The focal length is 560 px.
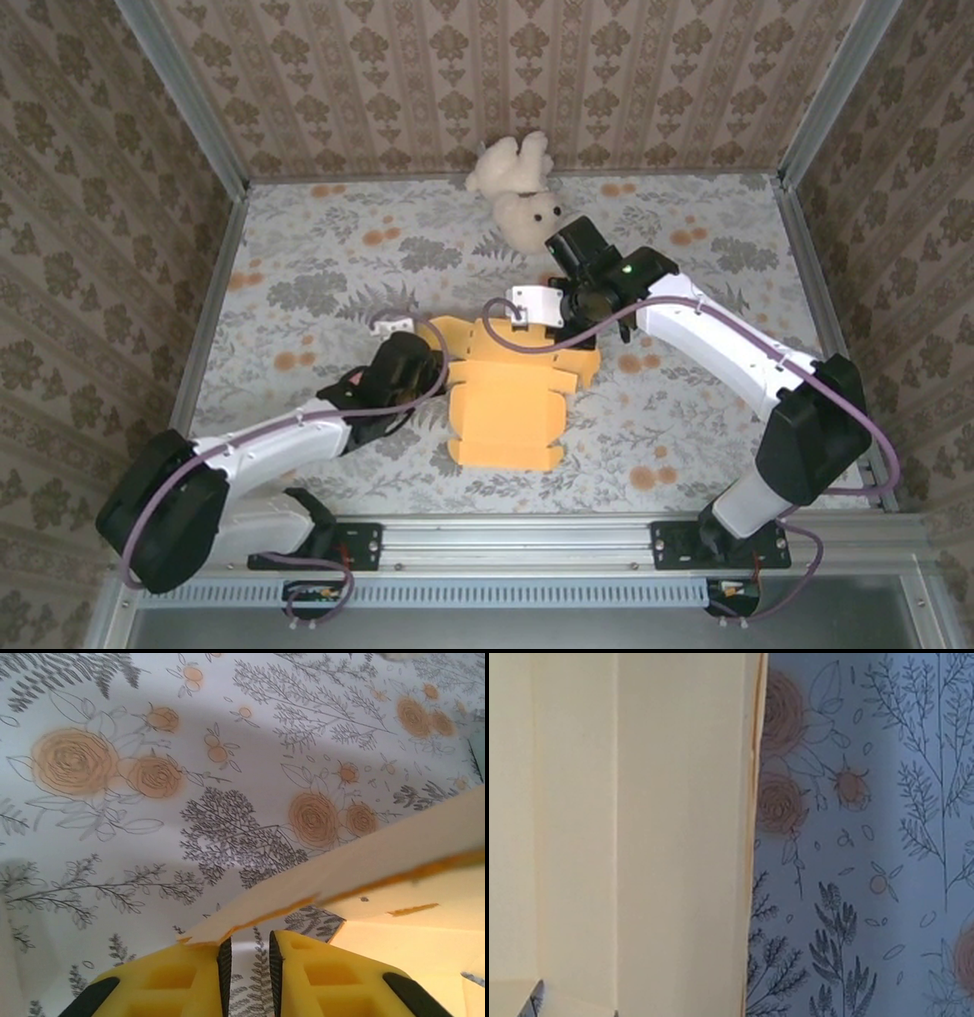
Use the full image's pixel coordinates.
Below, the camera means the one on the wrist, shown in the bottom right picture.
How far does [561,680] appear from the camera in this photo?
0.643ft

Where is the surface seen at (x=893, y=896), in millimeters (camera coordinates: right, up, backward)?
(80, -31, -273)

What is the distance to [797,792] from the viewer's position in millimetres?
260

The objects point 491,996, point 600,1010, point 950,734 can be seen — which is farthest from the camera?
point 950,734

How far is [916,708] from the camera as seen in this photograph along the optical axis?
280mm

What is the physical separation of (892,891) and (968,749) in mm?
83

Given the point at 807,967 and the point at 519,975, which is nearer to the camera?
the point at 519,975

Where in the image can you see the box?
[677, 814]

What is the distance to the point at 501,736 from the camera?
0.688ft

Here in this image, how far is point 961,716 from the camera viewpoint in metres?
0.287

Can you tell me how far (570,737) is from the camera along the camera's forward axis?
7.56 inches

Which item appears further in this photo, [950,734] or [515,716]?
[950,734]

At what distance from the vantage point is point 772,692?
0.847 ft

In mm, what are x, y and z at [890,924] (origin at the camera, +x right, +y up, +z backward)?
(78, -44, -272)

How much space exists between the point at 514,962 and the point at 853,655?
0.204m

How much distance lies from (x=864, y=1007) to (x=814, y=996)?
29 mm

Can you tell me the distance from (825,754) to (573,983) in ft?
0.497

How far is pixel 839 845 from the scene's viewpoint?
0.869 ft
